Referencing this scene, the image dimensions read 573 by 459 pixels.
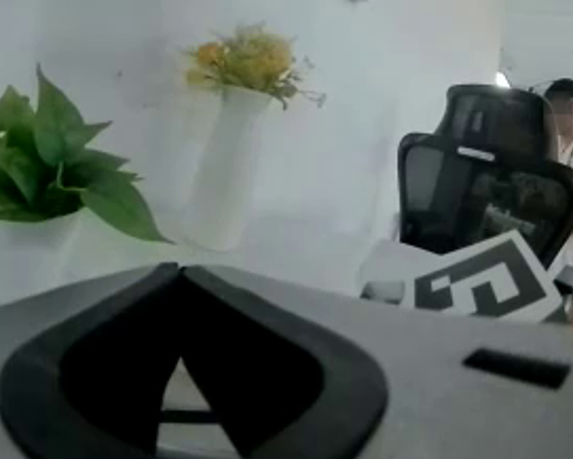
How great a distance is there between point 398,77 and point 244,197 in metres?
0.767

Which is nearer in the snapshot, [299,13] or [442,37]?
[299,13]

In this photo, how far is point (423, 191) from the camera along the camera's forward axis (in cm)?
96.0

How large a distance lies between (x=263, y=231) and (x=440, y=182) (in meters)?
0.541

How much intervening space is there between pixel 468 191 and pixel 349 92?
40.0cm

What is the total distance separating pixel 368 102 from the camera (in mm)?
882

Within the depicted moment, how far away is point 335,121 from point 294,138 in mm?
150

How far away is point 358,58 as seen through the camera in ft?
2.545

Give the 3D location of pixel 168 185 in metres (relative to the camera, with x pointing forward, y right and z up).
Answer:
(0.530, -0.203, 0.070)

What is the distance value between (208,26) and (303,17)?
248 millimetres

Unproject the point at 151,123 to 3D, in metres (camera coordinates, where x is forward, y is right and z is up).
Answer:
(0.457, -0.213, 0.162)

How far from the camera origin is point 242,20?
490 millimetres

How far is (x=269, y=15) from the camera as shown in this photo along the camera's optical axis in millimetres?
529

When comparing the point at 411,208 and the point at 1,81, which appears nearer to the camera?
the point at 1,81

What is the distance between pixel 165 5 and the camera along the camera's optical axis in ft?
1.252

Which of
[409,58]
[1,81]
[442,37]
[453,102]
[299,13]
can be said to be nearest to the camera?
[1,81]

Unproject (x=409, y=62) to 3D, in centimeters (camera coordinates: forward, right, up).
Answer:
(98.5, 43.9, 51.6)

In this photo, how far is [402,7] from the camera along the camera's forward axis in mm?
857

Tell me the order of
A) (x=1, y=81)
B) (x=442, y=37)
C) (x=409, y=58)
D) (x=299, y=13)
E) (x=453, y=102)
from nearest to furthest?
(x=1, y=81), (x=299, y=13), (x=453, y=102), (x=409, y=58), (x=442, y=37)

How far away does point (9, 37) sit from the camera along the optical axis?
25.1 centimetres

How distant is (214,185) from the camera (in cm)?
45.1

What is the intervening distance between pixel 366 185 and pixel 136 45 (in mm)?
818

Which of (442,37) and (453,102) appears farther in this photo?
(442,37)
